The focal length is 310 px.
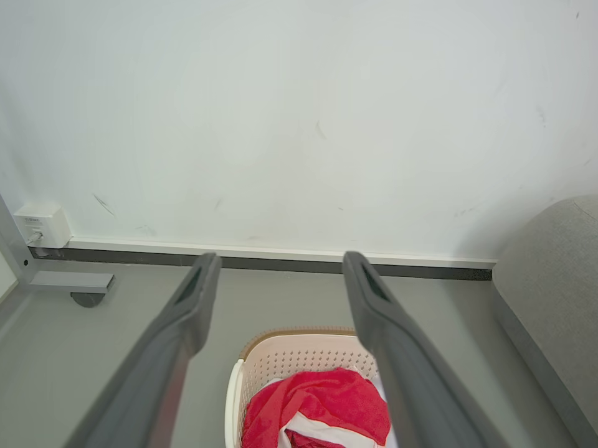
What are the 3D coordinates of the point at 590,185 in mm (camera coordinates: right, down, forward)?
(661, -87, 715)

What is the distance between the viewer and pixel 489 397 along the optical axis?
0.575m

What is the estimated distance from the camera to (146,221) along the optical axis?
69.5 cm

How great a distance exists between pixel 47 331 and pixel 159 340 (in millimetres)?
724

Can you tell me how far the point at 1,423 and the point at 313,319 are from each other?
59.6 centimetres

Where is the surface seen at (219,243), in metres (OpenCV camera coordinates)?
(-0.197, 0.049, 0.743)

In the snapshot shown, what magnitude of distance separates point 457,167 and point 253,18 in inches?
19.45

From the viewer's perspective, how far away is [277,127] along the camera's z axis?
1.964 feet

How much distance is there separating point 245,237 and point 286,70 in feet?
1.239

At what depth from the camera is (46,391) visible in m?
0.476

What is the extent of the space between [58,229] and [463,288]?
1020 millimetres

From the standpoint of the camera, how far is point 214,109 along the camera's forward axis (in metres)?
0.572

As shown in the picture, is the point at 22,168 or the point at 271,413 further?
the point at 22,168

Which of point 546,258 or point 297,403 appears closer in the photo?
point 297,403

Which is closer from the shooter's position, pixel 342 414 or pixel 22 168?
pixel 342 414

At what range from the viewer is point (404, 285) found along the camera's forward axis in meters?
0.811

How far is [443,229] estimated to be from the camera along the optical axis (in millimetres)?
761

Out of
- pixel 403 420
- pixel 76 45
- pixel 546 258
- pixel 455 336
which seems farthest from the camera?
pixel 455 336

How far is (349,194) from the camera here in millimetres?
691

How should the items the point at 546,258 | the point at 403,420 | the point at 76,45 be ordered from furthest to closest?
the point at 546,258 → the point at 76,45 → the point at 403,420

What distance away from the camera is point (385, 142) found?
2.066 ft

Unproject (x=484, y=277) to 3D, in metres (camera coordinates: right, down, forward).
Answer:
(0.505, 0.147, 0.851)

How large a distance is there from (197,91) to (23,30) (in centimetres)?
31.0
